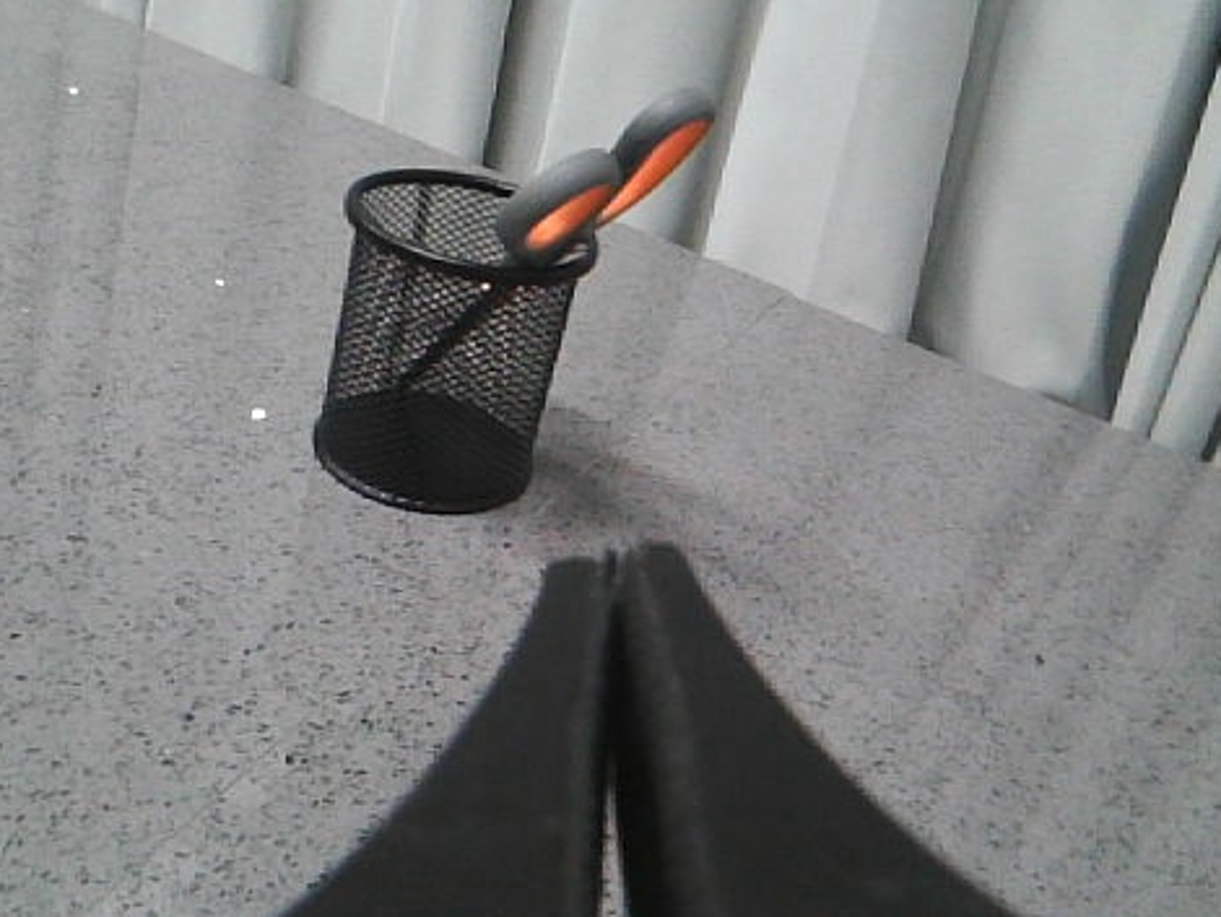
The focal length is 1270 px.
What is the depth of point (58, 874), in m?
0.284
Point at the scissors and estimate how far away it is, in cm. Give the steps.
Location: (591, 185)
Edges: (504, 245), (712, 103)
Apparent size = √((712 - 504)² + (245 - 103)²) = 252 px
Physical size ≈ 7.7 cm
Depth = focal length · physical size / apparent size = 1270 · 7.7 / 252 = 38.8 cm
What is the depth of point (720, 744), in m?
0.080
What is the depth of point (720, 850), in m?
0.068
